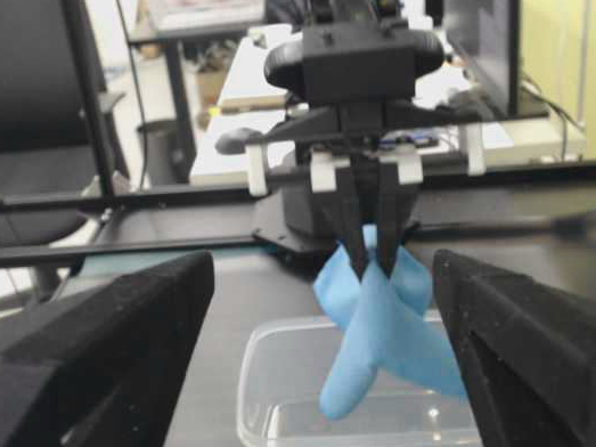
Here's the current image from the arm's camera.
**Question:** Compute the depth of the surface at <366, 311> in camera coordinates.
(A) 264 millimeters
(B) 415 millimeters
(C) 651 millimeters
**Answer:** (B) 415 millimeters

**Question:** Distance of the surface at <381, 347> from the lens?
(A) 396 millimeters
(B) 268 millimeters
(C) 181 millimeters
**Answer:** (A) 396 millimeters

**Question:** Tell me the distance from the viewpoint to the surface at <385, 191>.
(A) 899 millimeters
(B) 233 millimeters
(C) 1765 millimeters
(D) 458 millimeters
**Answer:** (D) 458 millimeters

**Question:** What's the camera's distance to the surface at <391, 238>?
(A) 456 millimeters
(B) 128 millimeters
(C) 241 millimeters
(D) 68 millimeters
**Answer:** (A) 456 millimeters

